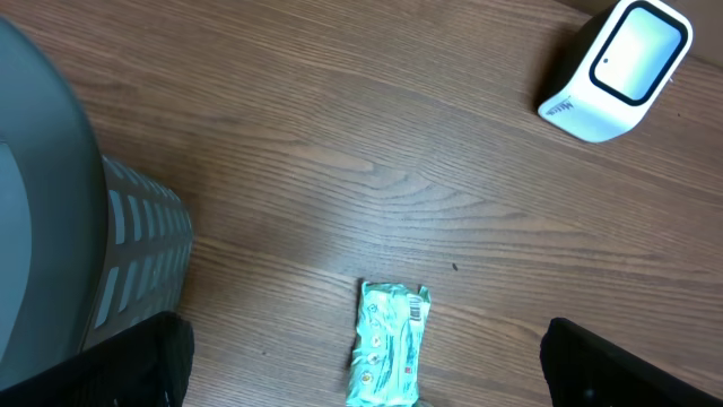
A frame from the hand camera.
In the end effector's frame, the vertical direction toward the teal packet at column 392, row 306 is down.
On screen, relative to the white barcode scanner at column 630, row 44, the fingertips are lower.
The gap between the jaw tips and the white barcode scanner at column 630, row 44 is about 41.7 centimeters.
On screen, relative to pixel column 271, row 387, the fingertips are higher.
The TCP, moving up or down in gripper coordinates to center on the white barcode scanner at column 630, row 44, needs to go 5.6 centimeters up.
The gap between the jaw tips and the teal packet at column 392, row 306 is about 28.6 centimeters.
